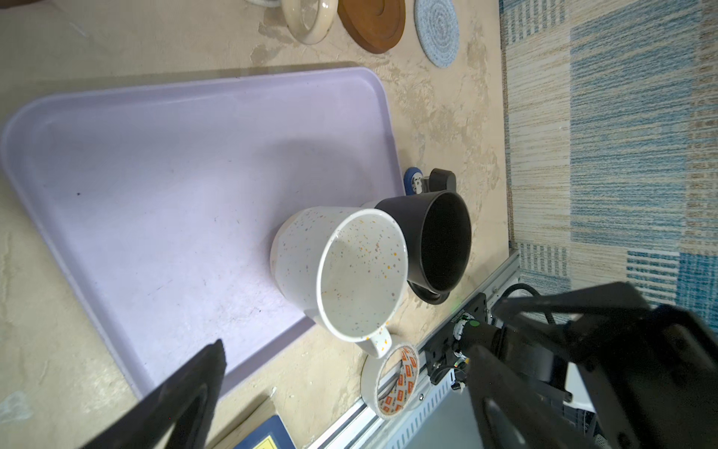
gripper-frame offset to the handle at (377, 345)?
right: 0.028 m, down: 0.090 m and forward: 0.076 m
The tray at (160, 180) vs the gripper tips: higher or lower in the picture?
higher
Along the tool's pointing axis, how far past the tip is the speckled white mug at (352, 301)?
0.108 m
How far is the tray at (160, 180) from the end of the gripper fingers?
0.175 m
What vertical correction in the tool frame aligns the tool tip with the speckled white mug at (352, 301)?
down: 0.077 m
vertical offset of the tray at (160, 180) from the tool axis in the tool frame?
up: 0.029 m
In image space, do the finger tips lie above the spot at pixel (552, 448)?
yes
